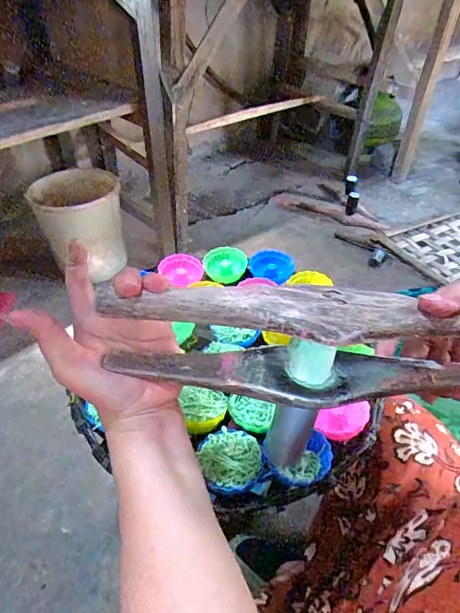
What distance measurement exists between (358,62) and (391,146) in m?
0.380

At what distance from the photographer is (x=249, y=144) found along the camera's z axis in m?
1.648

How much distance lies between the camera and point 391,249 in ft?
3.016

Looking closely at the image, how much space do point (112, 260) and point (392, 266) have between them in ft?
2.655

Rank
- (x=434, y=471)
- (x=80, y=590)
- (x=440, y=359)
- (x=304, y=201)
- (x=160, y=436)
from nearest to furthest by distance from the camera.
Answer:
(x=160, y=436) < (x=440, y=359) < (x=434, y=471) < (x=80, y=590) < (x=304, y=201)

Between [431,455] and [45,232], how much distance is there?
941 millimetres

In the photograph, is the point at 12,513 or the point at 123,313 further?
the point at 12,513

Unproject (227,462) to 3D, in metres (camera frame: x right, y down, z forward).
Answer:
(-0.002, 0.134, 0.355)

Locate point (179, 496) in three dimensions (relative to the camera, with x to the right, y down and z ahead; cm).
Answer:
(-3.3, 12.3, 26.8)

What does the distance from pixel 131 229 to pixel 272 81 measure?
100.0 centimetres

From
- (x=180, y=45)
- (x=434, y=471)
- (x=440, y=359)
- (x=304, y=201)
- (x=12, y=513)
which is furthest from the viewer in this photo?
(x=304, y=201)

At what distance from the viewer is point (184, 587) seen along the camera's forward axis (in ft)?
0.773

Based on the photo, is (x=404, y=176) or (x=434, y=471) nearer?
(x=434, y=471)

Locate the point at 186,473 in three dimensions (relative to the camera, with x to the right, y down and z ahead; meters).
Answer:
(-0.030, 0.116, 0.286)

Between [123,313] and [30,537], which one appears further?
[30,537]

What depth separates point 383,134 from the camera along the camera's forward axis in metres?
1.740

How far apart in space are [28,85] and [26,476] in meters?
0.776

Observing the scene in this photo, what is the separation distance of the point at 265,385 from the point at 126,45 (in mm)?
796

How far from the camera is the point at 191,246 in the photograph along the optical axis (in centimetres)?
125.1

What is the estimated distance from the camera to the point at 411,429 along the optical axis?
0.540 m

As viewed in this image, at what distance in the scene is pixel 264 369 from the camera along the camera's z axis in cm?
30.8

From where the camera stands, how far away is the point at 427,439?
0.531 metres

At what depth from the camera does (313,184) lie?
1.538 metres
